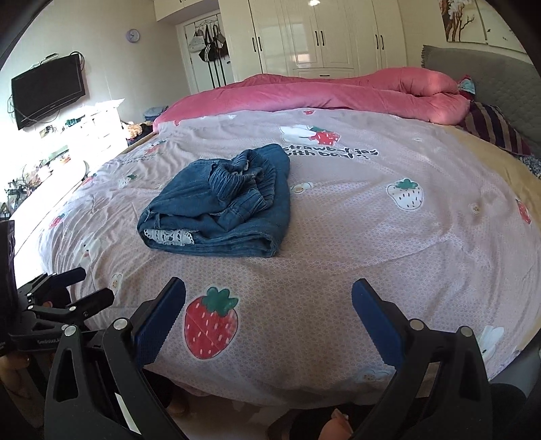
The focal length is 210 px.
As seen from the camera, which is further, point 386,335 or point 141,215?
point 141,215

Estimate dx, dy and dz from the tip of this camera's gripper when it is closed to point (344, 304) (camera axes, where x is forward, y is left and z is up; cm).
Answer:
(2.3, -6.0, -2.9)

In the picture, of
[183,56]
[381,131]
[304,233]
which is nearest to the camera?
[304,233]

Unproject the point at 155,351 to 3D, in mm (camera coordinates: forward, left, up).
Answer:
(66, 48, -54)

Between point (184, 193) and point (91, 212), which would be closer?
point (184, 193)

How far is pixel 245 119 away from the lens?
654mm

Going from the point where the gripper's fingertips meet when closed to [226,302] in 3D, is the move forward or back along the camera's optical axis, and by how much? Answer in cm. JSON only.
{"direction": "forward", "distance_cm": 4.5}

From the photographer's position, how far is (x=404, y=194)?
0.762 feet

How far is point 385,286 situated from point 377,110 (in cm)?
72.2

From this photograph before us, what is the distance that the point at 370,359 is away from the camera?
0.119 m

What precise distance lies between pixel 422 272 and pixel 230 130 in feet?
1.978

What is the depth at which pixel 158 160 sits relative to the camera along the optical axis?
518mm

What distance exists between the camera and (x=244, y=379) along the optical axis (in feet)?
0.453

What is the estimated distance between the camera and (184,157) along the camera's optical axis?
480 mm

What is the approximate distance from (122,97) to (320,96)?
7.428 ft

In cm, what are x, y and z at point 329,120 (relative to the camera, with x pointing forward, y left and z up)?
(52.6, -17.3, 29.4)

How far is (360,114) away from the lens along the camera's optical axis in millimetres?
545

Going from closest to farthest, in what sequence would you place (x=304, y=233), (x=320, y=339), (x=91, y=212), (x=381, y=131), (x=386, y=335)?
(x=386, y=335)
(x=320, y=339)
(x=304, y=233)
(x=91, y=212)
(x=381, y=131)

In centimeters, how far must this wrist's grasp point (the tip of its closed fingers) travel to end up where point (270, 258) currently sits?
6.8

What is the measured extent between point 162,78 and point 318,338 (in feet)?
10.982

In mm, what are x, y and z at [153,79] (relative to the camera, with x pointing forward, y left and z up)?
(1981, 1557, 1952)

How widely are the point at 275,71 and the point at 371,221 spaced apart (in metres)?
2.788

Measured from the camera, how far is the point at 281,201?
0.247 m

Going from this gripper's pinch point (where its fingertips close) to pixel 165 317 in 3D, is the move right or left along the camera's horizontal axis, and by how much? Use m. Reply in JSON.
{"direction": "left", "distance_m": 0.050}

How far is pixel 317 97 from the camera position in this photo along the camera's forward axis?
651mm

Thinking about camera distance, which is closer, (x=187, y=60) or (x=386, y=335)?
(x=386, y=335)

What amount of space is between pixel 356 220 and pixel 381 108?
0.657 m
